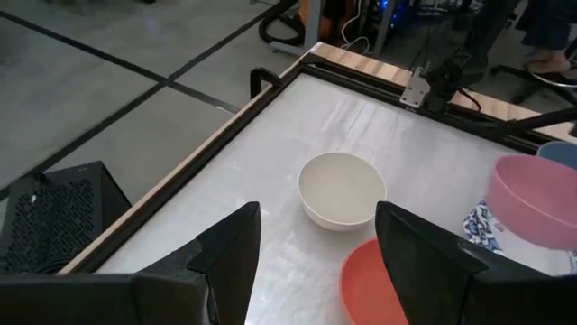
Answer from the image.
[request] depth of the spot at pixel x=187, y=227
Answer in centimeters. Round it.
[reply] 51 centimeters
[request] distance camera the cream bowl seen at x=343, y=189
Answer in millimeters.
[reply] 557 millimeters
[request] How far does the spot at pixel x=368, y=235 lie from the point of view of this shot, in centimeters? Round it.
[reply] 53 centimeters
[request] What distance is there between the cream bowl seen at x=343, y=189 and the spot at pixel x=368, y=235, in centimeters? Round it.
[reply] 10 centimeters
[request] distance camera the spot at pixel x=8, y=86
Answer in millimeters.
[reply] 2103 millimeters
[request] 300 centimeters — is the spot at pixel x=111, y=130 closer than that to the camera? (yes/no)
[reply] yes
